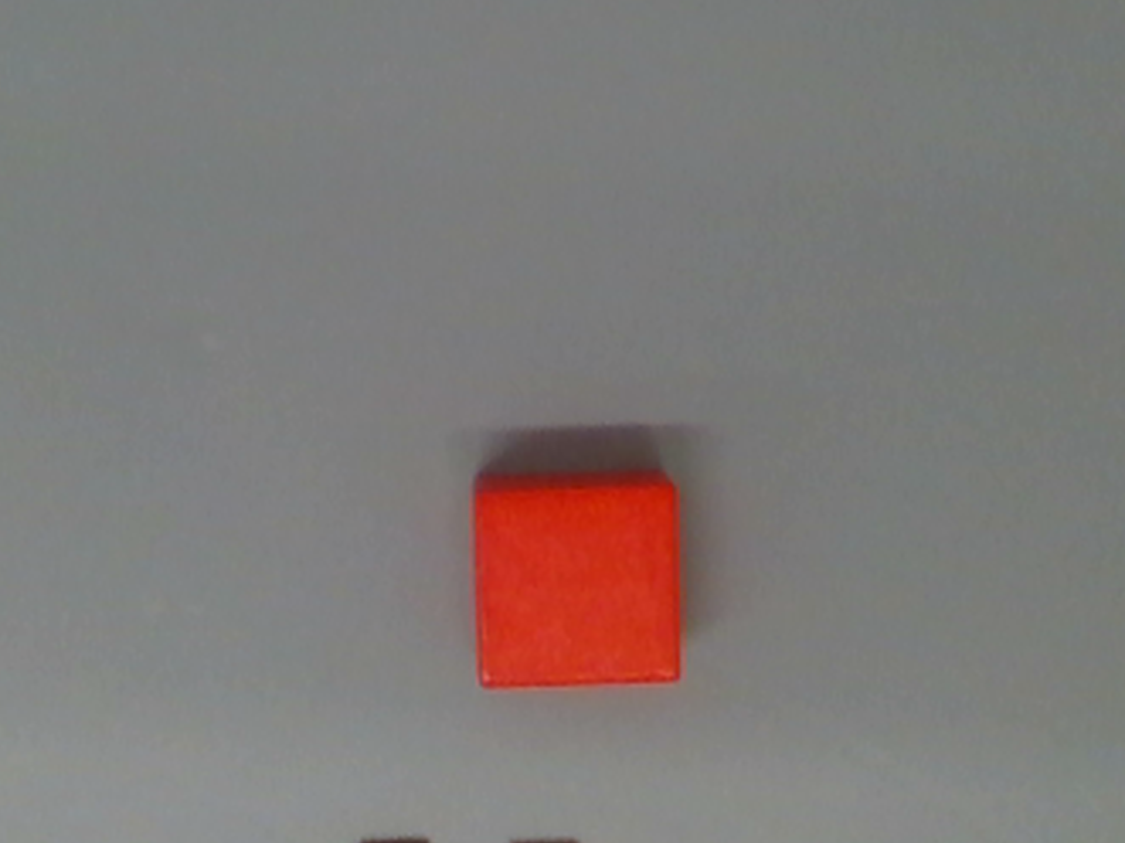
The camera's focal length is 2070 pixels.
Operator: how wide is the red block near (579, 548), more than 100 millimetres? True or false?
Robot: false
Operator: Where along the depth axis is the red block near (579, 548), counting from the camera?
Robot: 0.451 metres
